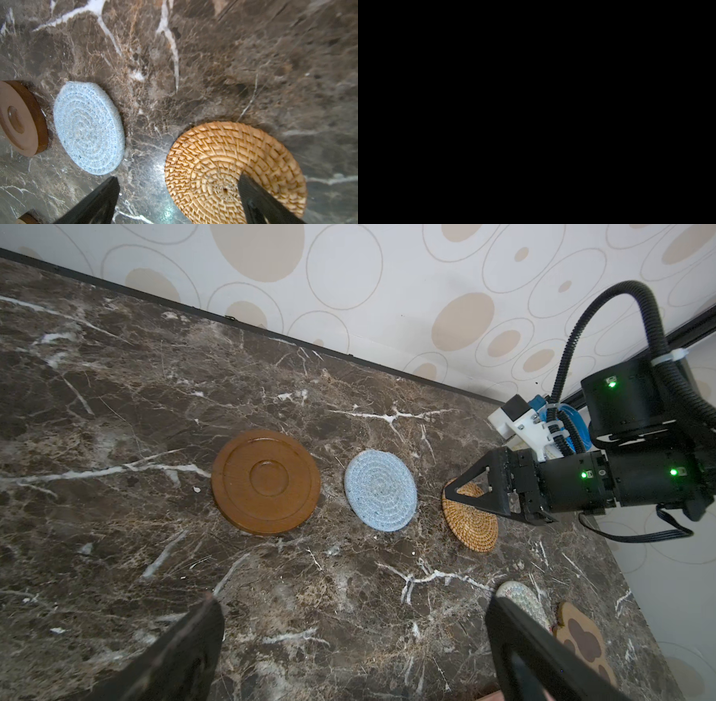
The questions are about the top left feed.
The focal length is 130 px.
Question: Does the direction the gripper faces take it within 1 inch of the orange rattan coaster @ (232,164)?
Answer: no

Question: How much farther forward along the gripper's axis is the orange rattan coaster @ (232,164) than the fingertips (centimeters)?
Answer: 0.7 centimeters

